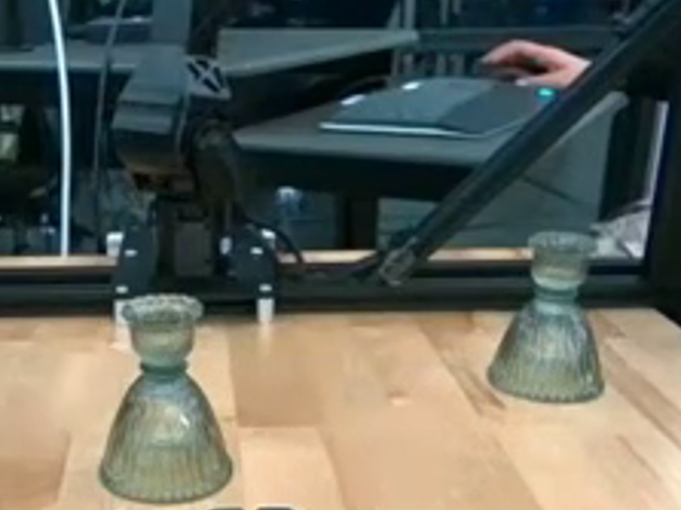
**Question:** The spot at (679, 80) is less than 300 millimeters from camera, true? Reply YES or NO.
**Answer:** NO

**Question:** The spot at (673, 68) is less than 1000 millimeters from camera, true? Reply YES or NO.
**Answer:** YES

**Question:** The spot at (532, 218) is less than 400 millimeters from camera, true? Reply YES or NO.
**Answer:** NO

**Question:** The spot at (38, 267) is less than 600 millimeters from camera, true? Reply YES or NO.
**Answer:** NO

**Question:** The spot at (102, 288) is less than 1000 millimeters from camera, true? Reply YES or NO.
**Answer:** YES

